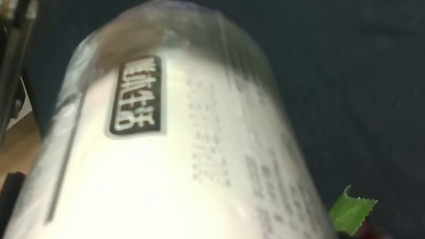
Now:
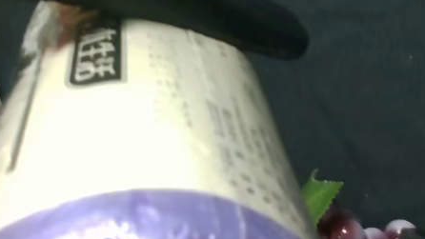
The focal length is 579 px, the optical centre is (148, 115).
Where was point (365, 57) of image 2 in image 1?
[400, 73]
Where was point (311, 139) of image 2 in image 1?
[343, 154]
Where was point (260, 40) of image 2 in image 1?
moved
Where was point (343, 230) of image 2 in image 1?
out of view
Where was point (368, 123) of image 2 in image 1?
[402, 140]
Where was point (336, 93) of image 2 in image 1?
[370, 109]
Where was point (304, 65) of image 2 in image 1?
[337, 79]
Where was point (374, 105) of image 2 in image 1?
[408, 122]
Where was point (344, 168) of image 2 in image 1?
[376, 185]
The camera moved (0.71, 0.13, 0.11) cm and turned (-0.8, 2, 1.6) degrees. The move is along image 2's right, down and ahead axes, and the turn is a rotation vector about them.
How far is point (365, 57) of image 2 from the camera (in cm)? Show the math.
Match in image 1: (400, 73)
Lens distortion: small
With the camera's turn undone = (400, 73) rotated by (0.8, -2, -1.6) degrees = (375, 59)
Shift in x = 375 - 365 = 10 px
Pixels from centre = 375 - 148 = 227 px
Depth = (focal length * move right - pixels from centre * move ahead) / shift = (579 * 0.71 - 227 * 0.11) / 10 = (411.09 - 24.97) / 10 = 386.12 / 10 = 38.6 cm
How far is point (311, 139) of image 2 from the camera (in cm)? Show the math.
Match in image 1: (343, 154)
Lens distortion: small
With the camera's turn undone = (343, 154) rotated by (0.8, -2, -1.6) degrees = (321, 140)
Shift in x = 321 - 311 = 10 px
Pixels from centre = 321 - 148 = 173 px
Depth = (focal length * move right - pixels from centre * move ahead) / shift = (579 * 0.71 - 173 * 0.11) / 10 = (411.09 - 19.03) / 10 = 392.06 / 10 = 39.2 cm
